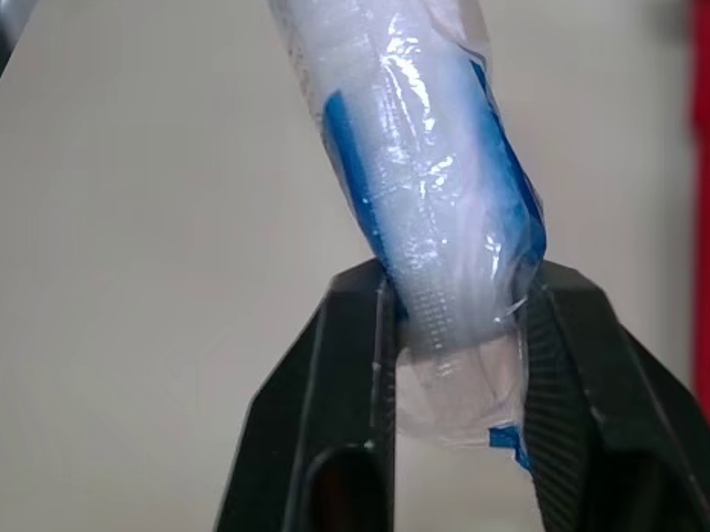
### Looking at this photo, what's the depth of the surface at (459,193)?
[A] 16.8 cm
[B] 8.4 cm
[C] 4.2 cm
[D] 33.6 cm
B

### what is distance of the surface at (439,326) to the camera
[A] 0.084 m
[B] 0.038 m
A

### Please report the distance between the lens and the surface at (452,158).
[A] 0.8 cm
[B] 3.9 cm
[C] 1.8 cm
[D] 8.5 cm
D

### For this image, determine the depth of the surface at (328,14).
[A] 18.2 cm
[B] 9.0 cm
B

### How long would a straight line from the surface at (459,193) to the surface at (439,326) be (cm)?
1.9 cm

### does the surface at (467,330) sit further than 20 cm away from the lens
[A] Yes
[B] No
B

